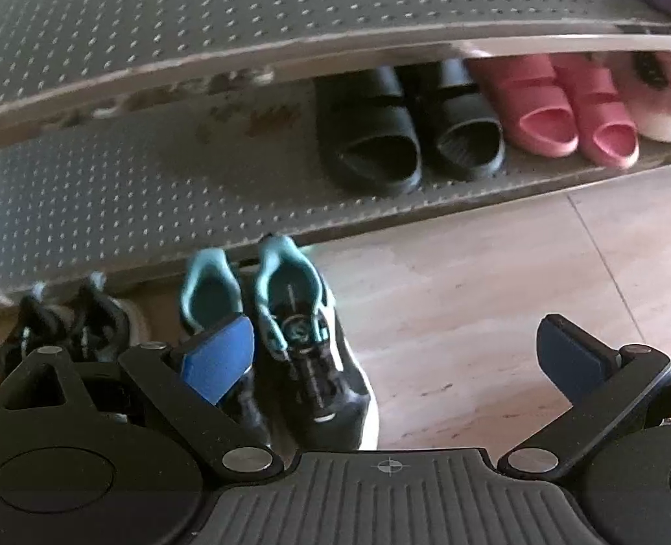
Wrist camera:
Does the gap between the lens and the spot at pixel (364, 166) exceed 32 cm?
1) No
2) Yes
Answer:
2
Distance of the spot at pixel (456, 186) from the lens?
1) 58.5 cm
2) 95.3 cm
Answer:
1
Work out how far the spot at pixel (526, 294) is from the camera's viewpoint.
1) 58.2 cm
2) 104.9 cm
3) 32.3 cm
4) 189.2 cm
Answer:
1
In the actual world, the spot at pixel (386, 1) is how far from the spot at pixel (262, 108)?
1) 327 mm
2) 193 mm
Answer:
1
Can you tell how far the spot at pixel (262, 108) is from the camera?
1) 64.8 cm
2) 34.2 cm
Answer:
1
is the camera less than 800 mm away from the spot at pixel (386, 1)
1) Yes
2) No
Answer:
1
